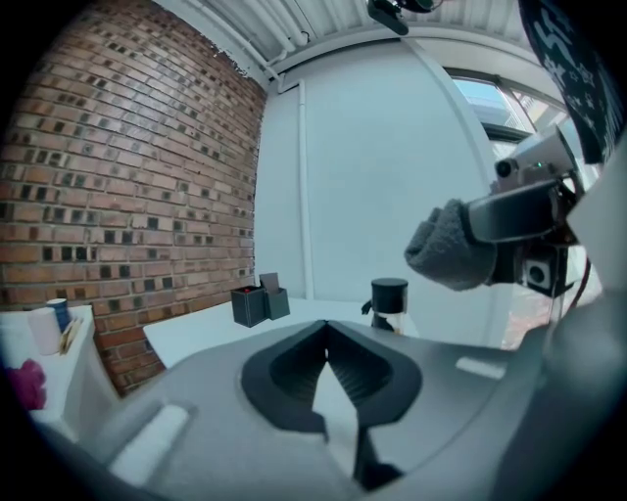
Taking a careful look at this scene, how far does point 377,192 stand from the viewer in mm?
612

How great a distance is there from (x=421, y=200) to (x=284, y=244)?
0.693m

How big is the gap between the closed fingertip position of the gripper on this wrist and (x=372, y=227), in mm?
576

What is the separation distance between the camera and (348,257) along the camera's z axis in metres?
0.657

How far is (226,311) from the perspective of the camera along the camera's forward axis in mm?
509

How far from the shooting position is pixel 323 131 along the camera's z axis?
71.1 cm

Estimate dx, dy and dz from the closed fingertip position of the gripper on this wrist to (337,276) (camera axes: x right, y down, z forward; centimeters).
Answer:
(7.9, 7.9, 56.3)

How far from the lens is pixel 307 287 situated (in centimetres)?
69.8

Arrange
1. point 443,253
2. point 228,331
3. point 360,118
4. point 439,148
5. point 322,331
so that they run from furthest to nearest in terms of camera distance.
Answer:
point 360,118 → point 439,148 → point 228,331 → point 322,331 → point 443,253

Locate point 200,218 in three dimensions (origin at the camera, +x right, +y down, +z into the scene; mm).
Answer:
(-548, -136, 571)

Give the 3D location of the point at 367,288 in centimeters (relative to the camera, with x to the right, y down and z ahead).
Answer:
(21.7, 17.8, 62.1)

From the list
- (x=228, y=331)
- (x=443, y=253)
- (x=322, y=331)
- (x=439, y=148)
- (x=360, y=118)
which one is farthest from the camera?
(x=360, y=118)

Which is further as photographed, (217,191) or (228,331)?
(217,191)

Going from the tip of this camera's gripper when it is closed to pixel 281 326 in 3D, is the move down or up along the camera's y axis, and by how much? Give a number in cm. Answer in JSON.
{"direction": "down", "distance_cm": 19.5}

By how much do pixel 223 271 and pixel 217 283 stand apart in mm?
70

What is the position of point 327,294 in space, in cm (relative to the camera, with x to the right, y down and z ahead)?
(4.3, 22.2, 68.9)

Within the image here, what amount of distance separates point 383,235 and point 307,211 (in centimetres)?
37.6

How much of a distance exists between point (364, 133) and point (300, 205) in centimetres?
51.1

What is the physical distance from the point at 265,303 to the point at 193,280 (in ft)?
1.239

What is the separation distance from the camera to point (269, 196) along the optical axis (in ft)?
2.728

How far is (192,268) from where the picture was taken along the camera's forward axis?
0.531 meters

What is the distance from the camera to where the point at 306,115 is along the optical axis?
0.756 m

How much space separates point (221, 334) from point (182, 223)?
487mm

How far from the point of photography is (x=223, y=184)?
26.64 inches

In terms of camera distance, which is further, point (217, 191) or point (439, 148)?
point (217, 191)

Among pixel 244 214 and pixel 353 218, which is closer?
pixel 353 218

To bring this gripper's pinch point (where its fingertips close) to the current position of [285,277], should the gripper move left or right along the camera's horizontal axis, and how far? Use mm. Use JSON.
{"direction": "left", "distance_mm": 187}
